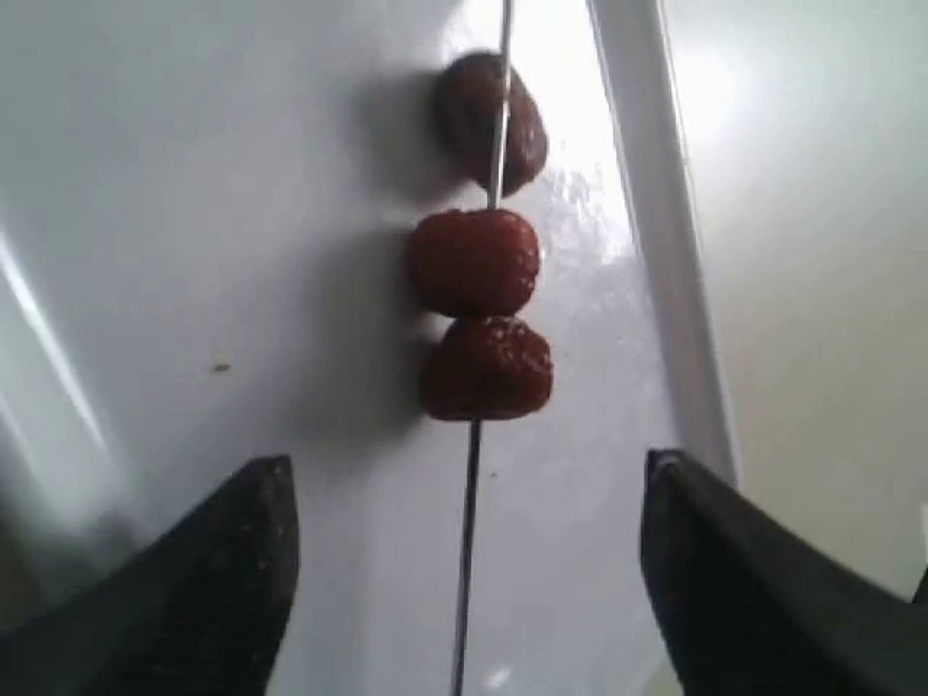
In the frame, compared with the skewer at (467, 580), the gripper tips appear higher.
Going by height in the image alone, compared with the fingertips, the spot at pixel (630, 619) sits lower.
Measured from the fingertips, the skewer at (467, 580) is 67 millimeters away.
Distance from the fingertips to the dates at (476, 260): 51 millimeters.
